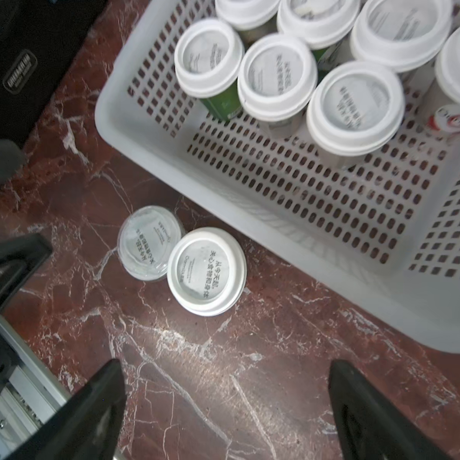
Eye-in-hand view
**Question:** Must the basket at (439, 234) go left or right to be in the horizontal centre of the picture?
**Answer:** left

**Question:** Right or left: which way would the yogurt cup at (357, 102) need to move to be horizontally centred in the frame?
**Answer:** left

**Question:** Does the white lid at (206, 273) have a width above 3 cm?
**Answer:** Yes

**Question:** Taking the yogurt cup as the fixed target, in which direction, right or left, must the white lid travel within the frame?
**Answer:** right

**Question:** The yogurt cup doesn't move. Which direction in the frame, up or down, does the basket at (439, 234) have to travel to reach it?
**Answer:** up

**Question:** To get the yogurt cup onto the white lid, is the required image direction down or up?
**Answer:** down

